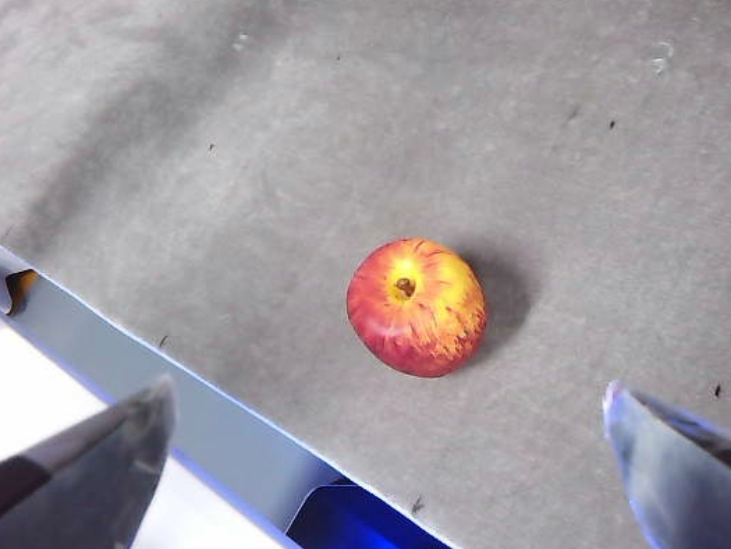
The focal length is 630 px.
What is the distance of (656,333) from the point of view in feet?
1.06

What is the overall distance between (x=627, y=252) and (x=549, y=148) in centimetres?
8.5

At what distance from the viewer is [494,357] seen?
353 millimetres

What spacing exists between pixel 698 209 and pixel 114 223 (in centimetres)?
42.5

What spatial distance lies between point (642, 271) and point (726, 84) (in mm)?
124

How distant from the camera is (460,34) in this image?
44.8cm

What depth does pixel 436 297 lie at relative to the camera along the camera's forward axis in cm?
30.9

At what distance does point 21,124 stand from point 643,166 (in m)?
0.57

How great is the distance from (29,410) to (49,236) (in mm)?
152

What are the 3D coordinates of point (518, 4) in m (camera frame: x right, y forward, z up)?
(0.107, 0.437, 0.189)

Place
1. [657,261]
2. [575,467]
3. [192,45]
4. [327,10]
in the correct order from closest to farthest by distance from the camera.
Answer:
[575,467] < [657,261] < [327,10] < [192,45]

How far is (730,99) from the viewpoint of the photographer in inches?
13.84

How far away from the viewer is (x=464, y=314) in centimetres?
31.3

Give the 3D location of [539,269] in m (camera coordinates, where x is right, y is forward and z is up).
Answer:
(0.102, 0.362, 0.003)

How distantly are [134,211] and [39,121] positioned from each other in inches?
7.35

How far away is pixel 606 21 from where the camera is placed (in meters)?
0.40

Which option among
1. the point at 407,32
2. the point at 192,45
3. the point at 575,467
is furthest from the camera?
the point at 192,45

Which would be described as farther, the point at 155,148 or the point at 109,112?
the point at 109,112

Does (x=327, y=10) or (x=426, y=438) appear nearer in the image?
(x=426, y=438)

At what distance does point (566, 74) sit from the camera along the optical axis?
1.318 feet

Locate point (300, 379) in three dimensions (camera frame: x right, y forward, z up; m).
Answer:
(-0.041, 0.398, -0.067)

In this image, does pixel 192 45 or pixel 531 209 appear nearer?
pixel 531 209

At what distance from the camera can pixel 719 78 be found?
35.9cm
